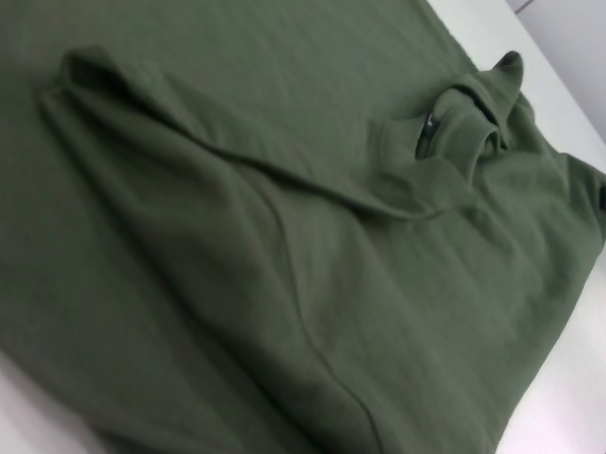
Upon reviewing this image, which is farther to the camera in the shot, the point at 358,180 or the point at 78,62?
the point at 358,180

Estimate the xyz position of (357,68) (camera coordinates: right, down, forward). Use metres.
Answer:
(0.037, -0.107, 0.421)

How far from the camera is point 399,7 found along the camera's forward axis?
20.97 inches

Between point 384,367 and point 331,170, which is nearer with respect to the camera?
point 384,367

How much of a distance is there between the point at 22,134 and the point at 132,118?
43mm

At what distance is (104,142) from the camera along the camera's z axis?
9.33 inches

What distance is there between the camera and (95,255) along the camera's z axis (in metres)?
0.216

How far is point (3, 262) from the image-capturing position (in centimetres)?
19.4

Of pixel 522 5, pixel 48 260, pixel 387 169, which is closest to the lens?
pixel 48 260

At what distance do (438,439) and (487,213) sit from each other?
20.9 cm

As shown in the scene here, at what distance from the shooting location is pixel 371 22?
0.478 metres

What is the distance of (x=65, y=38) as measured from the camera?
25.1cm

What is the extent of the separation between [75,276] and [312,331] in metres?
0.101

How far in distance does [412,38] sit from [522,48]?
307mm

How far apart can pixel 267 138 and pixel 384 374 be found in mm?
126

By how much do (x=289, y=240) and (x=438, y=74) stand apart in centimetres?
30.1

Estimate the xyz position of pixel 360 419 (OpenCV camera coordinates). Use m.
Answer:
(0.023, 0.076, 0.245)

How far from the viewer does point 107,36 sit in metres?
0.270

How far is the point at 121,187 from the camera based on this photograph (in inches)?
9.12

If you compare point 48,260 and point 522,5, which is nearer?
point 48,260

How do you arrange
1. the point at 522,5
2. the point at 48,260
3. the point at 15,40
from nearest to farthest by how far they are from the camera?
the point at 48,260 → the point at 15,40 → the point at 522,5

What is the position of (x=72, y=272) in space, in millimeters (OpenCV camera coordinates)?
(-77, 15, 207)

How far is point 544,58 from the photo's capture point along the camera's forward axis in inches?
32.24
